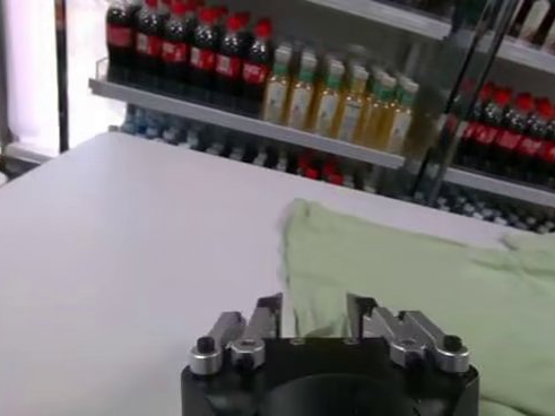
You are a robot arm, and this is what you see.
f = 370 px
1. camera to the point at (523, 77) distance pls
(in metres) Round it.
approx. 1.27 m
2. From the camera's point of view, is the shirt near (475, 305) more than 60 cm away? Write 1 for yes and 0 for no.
0
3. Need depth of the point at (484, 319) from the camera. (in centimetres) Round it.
approx. 35 cm
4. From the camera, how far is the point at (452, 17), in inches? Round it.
approx. 37 in
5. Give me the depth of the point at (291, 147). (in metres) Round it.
approx. 1.24 m
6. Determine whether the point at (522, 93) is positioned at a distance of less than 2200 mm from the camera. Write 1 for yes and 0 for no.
1
